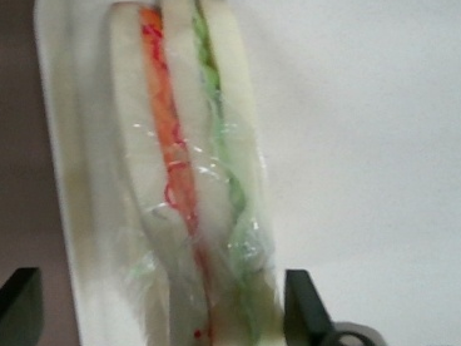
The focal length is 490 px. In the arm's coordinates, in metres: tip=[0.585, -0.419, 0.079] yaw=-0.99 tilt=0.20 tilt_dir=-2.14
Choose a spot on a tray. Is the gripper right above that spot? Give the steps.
Tray: at (450, 133)
Where the gripper would land: (166, 281)
Gap right in the image ≈ 0.142 m
Gap up in the image ≈ 0.019 m
Image right, in the arm's axes = (cos(yaw), sin(yaw)) = (cos(-0.99), sin(-0.99)) = (0.549, -0.836)
Image up, in the arm's axes = (-sin(yaw), cos(yaw)) = (0.836, 0.549)
Move = gap right × image right + gap up × image up = 0.142 × (0.549, -0.836) + 0.019 × (0.836, 0.549) = (0.094, -0.108) m
New position = tip + move = (0.585, -0.419) + (0.094, -0.108) = (0.679, -0.527) m
Distance to move = √(0.094² + (-0.108)²) = 0.143 m
Lined up (within 0.02 m)? 0.143 ≥ 0.02, so no
